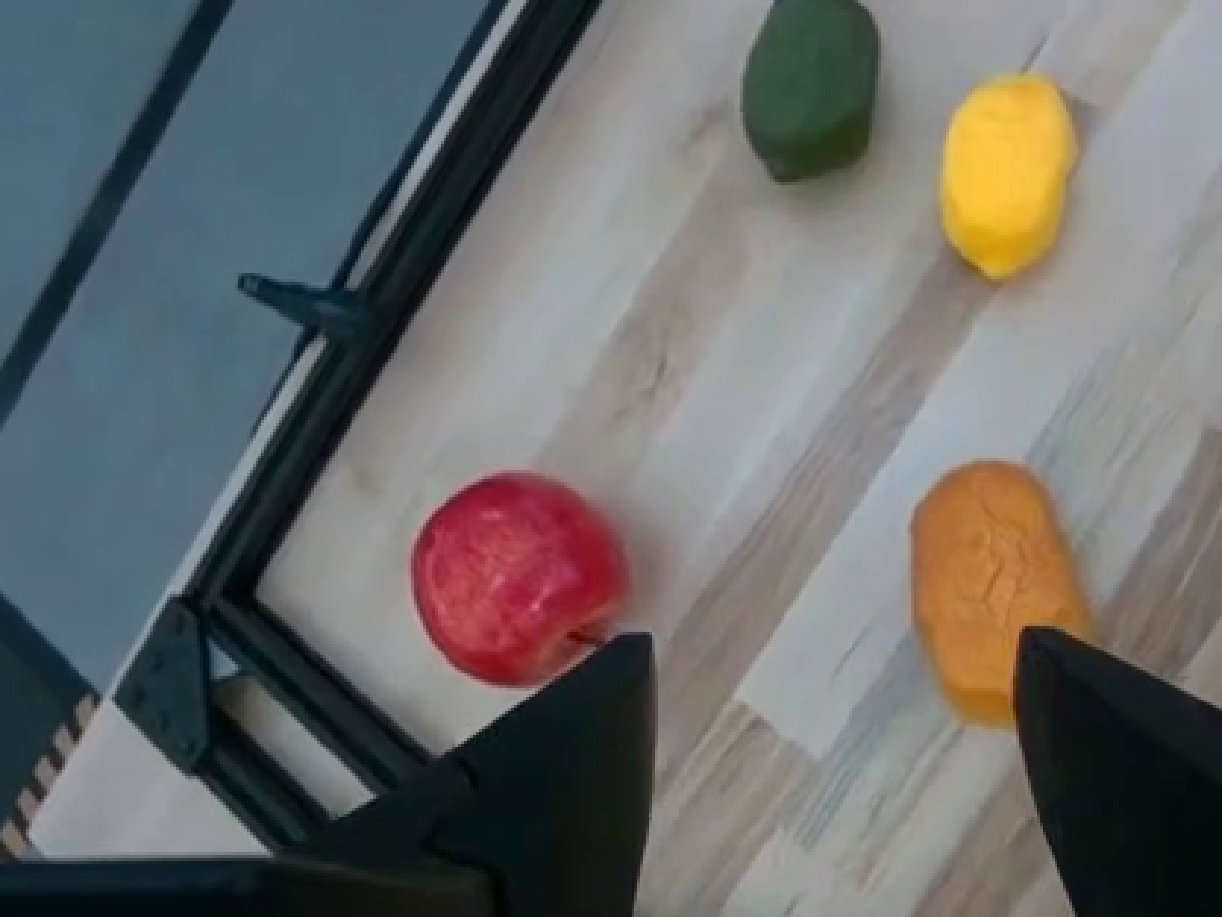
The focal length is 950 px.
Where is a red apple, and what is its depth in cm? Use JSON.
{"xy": [518, 559], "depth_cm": 34.6}
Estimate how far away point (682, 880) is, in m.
0.386
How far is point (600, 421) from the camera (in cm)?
41.5
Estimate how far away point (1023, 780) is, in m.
0.349
